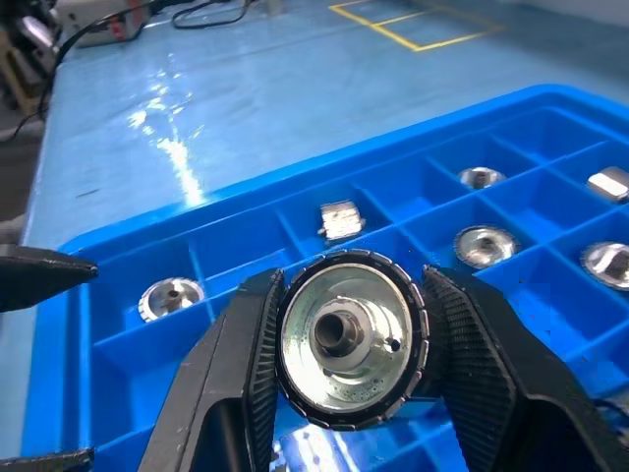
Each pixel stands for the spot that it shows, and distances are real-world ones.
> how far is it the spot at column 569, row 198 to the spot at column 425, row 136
9.0 centimetres
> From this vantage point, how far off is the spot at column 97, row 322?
18.0 centimetres
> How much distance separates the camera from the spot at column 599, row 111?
23.3 centimetres
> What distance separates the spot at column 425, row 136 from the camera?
22.9 centimetres
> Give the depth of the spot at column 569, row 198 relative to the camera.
22.2 centimetres
